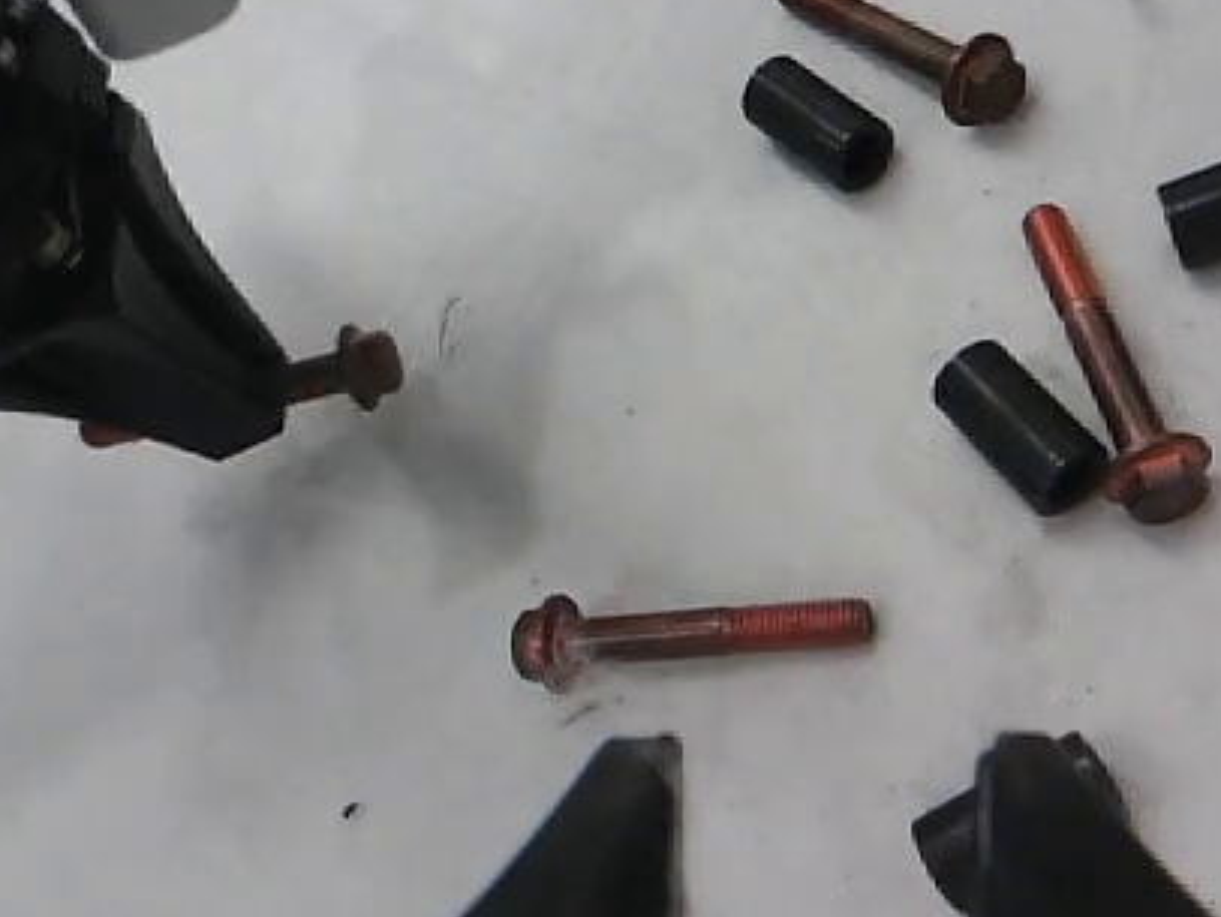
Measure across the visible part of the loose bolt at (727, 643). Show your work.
Physical size ≈ 7.4 cm
Opposite edges: (512, 643), (873, 643)
Apparent size = 873 − 512 = 361 px
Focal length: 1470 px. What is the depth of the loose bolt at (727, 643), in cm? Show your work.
Distance = focal length × physical size / apparent size = 1470 × 7.4 / 361 = 30.1 cm
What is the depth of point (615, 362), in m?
0.339
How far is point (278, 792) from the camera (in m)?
0.327
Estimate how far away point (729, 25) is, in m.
0.366
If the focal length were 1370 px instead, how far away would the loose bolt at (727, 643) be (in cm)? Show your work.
Distance = focal length × physical size / apparent size = 1370 × 7.4 / 361 = 28.1 cm
